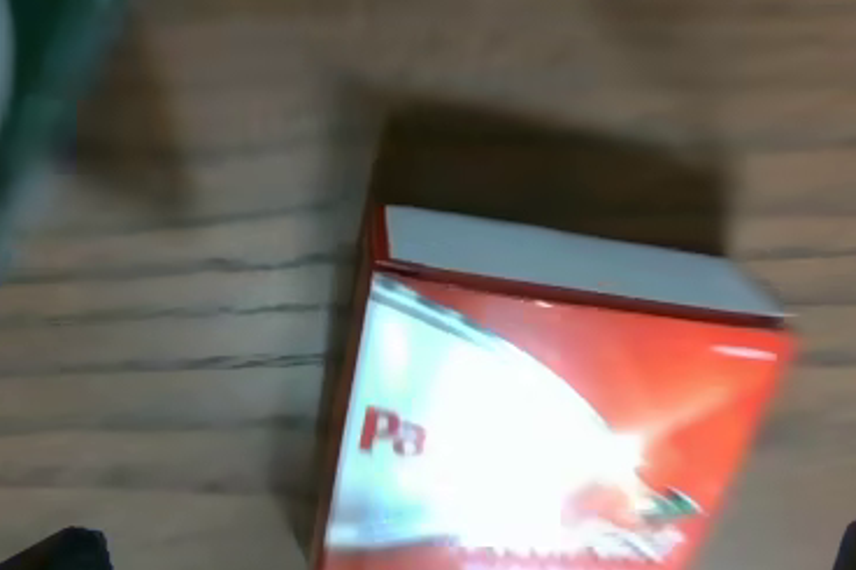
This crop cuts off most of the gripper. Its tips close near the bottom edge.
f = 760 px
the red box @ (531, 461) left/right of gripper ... right
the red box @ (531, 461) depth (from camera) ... 128 millimetres
